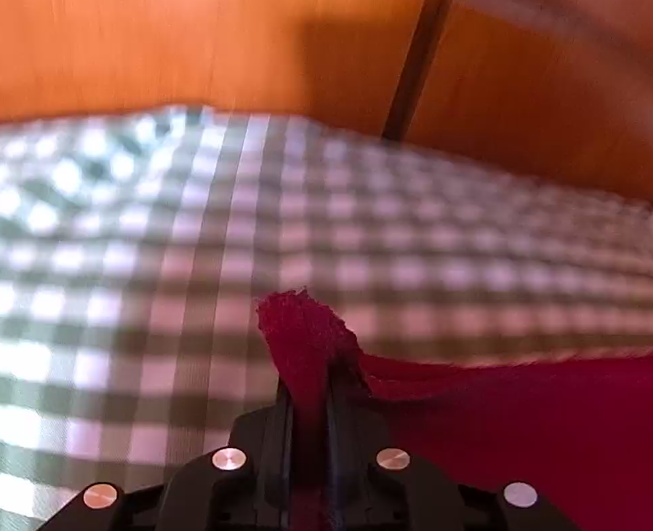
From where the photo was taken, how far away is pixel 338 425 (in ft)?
0.29

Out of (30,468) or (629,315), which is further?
(629,315)

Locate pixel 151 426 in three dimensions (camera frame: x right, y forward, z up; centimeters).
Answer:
(-6.4, 13.4, -5.9)

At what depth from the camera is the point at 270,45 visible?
267 mm

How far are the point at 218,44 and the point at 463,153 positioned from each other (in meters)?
0.22

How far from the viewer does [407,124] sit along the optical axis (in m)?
0.32

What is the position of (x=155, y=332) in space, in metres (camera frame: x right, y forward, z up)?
(-0.070, 0.158, -0.028)

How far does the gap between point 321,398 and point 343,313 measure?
83mm

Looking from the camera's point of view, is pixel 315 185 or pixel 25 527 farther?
pixel 315 185

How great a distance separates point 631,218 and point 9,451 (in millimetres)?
485

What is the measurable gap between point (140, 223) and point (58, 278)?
0.05 metres

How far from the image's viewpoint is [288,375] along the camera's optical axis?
0.11 m

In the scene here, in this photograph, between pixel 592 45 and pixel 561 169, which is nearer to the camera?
pixel 592 45

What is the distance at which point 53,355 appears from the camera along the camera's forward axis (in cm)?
14.0

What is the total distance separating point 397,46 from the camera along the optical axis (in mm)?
273

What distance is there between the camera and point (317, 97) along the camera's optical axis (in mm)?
303

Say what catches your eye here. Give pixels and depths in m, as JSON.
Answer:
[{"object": "polished wooden panelled wall", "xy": [237, 17], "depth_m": 0.247}, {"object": "dark red garment", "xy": [573, 454], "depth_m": 0.149}, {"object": "green-checked bed cover", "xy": [35, 299], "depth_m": 0.152}]

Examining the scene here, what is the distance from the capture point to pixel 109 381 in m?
0.14
